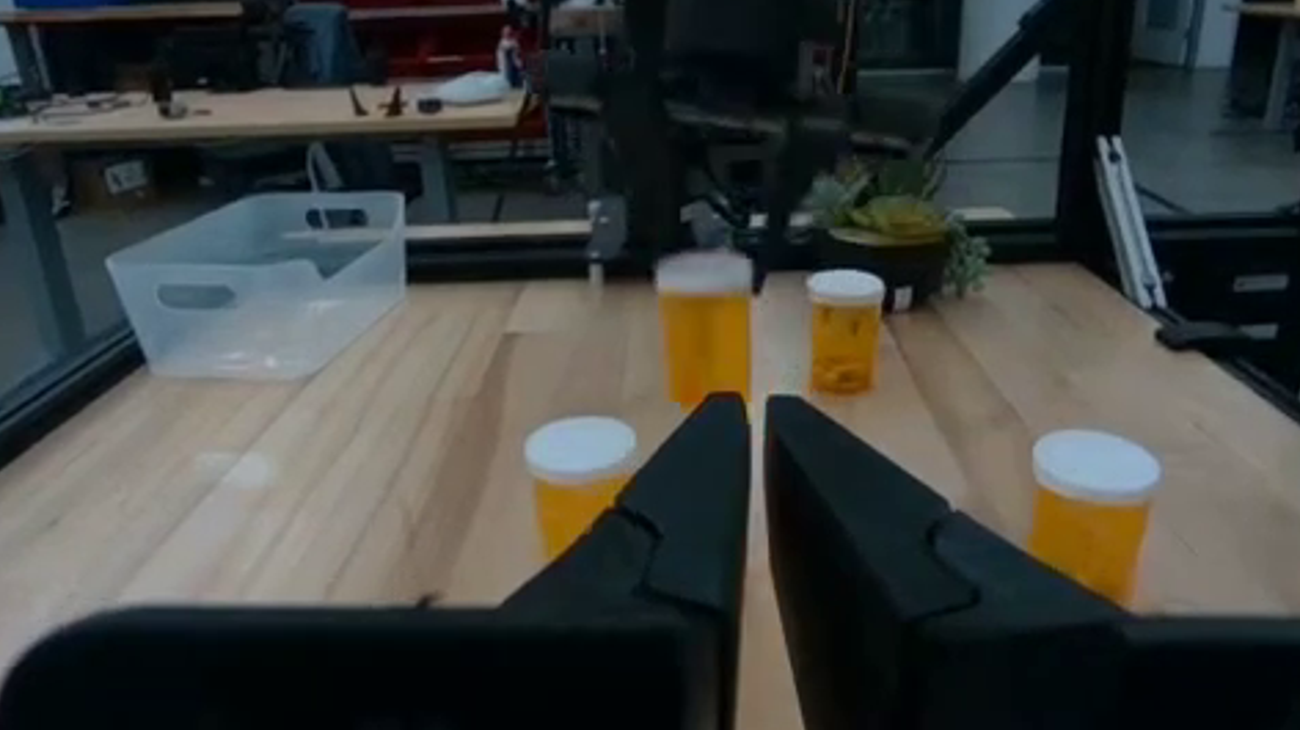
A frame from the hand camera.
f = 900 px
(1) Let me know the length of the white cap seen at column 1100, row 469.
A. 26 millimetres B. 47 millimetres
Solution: B.
